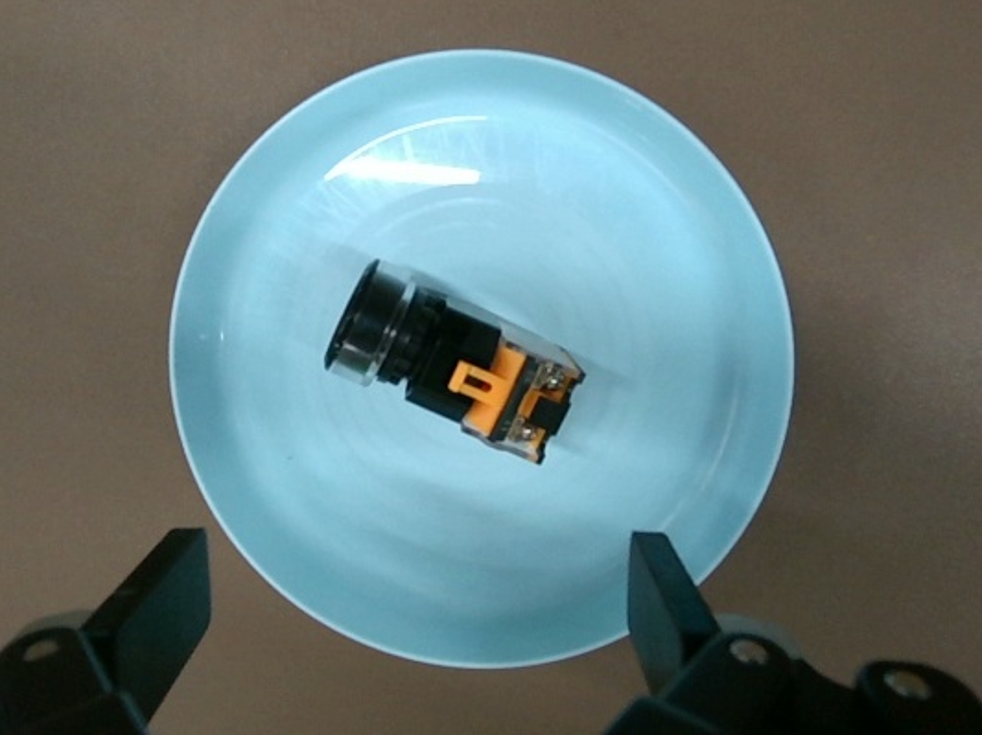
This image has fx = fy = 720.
camera image wise should i go up or down to be aiming at the blue plate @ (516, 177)
up

left or right to line up w/ the blue plate?
right

What is the forward (approach-axis) distance from the jaw tips to the blue plate in m? Digits only.
0.063

